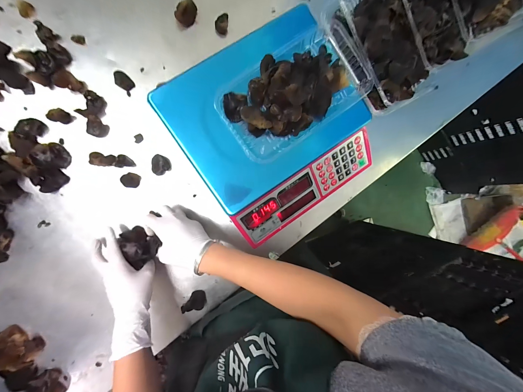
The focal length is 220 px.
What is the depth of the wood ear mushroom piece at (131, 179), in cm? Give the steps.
Opposite edges: (119, 180), (141, 180)
True size ≈ 4.1 cm
Size in the image = 141 − 119 = 22 px
Depth = focal length × true size / size in the image = 220 × 4.1 / 22 = 41.0 cm
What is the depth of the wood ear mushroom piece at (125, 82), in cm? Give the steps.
Opposite edges: (113, 72), (132, 89)
True size ≈ 4.8 cm
Size in the image = √((132 − 113)² + (89 − 72)²) = 25 px
Depth = focal length × true size / size in the image = 220 × 4.8 / 25 = 42.2 cm
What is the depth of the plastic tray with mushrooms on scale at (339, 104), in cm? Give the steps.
Opposite edges: (222, 121), (336, 53)
True size ≈ 19.9 cm
Size in the image = √((336 − 222)² + (121 − 53)²) = 133 px
Depth = focal length × true size / size in the image = 220 × 19.9 / 133 = 32.9 cm
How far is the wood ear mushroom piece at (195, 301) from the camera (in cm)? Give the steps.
Opposite edges: (180, 306), (206, 302)
True size ≈ 5.3 cm
Size in the image = √((206 − 180)² + (306 − 302)²) = 26 px
Depth = focal length × true size / size in the image = 220 × 5.3 / 26 = 44.8 cm
